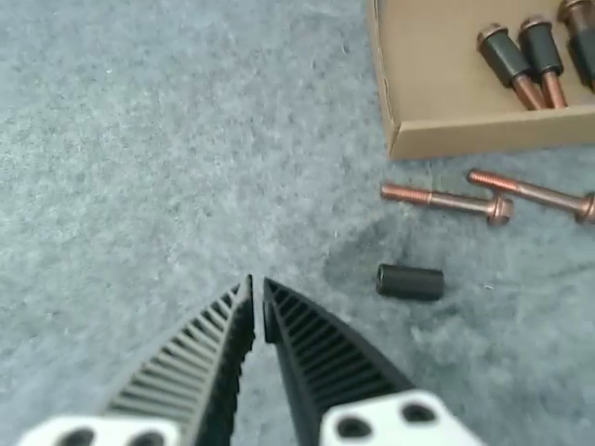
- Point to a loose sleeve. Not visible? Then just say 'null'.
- (410, 282)
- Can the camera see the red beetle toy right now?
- Nope.
